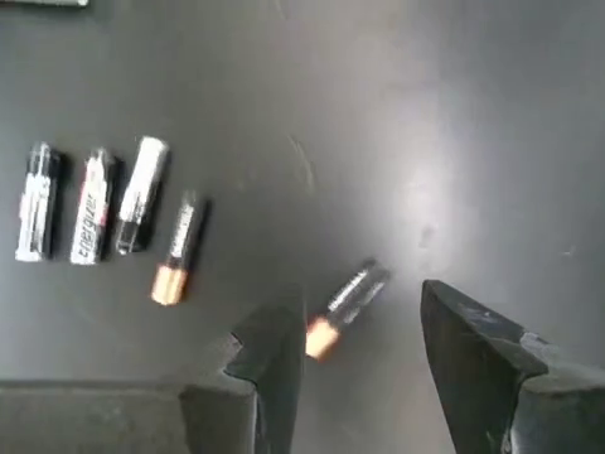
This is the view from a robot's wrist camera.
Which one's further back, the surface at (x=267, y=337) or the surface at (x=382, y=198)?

surface at (x=382, y=198)

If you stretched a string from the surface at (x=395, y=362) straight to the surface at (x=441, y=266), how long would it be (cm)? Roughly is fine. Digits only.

4

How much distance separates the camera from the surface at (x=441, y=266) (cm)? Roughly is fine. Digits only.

16

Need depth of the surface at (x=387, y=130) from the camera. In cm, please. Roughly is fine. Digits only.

17

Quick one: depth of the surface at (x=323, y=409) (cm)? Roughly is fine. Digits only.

16

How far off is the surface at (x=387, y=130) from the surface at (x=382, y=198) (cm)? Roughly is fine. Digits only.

3

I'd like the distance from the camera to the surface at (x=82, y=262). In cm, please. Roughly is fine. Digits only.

16

